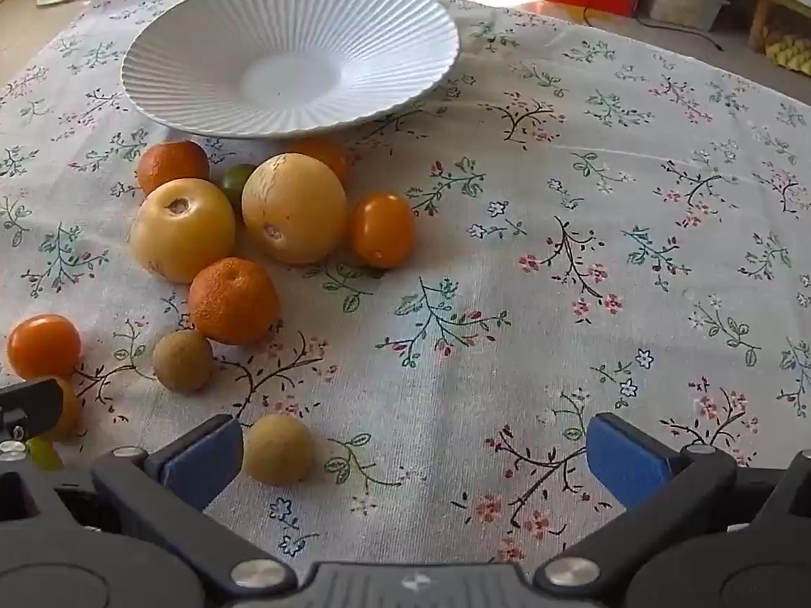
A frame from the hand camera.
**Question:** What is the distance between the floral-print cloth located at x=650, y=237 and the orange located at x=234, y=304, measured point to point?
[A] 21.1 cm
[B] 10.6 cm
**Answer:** [A]

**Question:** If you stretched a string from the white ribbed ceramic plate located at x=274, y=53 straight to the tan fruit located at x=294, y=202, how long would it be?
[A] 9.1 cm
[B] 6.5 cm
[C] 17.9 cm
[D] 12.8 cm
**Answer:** [C]

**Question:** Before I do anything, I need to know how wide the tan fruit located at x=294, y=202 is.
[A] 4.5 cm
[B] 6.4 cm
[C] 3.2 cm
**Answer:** [A]

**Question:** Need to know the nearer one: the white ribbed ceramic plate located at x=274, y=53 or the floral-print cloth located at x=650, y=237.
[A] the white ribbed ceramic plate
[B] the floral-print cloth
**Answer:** [B]

